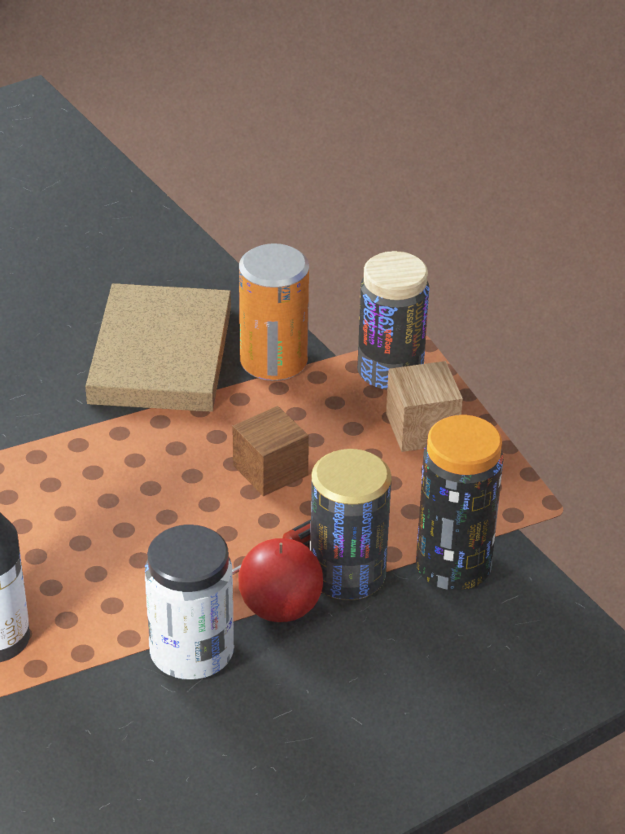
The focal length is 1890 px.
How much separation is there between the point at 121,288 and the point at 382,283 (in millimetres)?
299

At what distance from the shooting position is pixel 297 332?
5.905 feet

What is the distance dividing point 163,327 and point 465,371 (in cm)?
129.3

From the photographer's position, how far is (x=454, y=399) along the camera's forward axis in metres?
1.732

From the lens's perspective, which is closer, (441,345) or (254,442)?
(254,442)

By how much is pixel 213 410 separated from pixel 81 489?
160mm

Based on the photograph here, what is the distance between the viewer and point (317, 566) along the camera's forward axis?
5.175 ft

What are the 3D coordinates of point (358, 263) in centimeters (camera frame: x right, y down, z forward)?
(8.0, -26.8, 330.3)

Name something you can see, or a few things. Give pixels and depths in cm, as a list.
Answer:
- can [273,311]: 177.1 cm
- block [420,401]: 172.8 cm

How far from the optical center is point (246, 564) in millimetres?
1573

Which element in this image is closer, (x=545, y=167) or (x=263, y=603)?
(x=263, y=603)

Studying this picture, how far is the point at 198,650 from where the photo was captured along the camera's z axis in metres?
1.519

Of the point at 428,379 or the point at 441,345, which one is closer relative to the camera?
the point at 428,379

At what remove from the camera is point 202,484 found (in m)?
1.723

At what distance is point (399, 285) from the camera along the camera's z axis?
1743mm

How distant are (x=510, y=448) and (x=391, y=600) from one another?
8.95 inches

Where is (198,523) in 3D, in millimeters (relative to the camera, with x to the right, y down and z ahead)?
(-101, 95, 1684)

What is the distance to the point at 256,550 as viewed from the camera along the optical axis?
157.6cm
